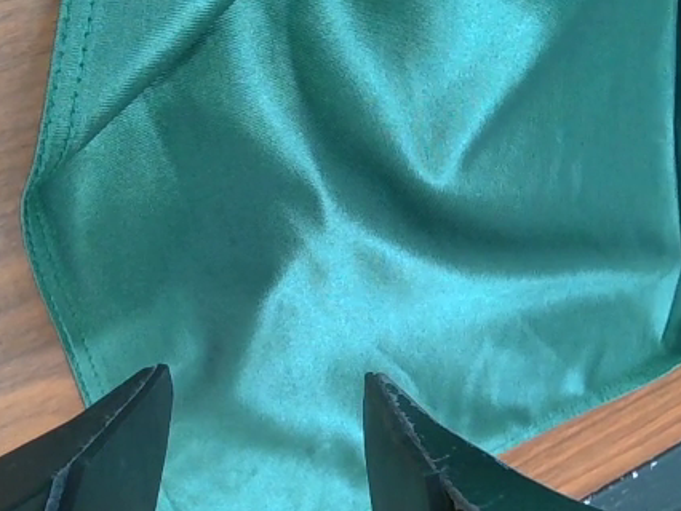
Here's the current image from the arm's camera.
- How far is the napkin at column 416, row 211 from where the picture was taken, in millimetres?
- Its depth is about 215 millimetres.
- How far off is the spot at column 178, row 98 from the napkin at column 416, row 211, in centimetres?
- Close to 9 centimetres.
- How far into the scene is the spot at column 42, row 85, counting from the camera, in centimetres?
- 15 centimetres, roughly.
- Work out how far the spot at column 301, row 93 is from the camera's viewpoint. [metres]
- About 0.18 metres.
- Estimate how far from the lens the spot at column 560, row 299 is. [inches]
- Around 10 inches.
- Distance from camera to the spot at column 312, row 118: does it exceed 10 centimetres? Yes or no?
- yes
